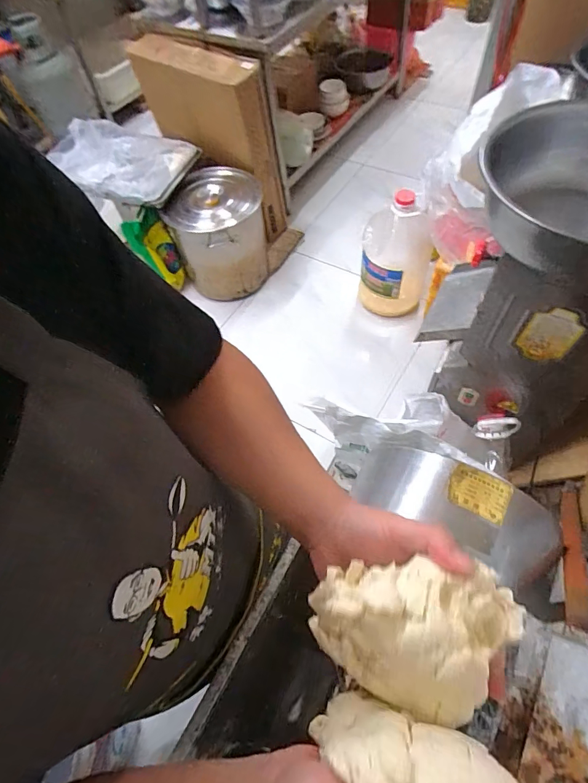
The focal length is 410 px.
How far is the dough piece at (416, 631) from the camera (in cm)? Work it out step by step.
Endpoints: (309, 627), (523, 627)
True span ≈ 14.4 cm
Apparent span = 523 - 309 = 214 px
Distance from the camera = focal length · true span / apparent span = 410 · 14.4 / 214 = 27.6 cm
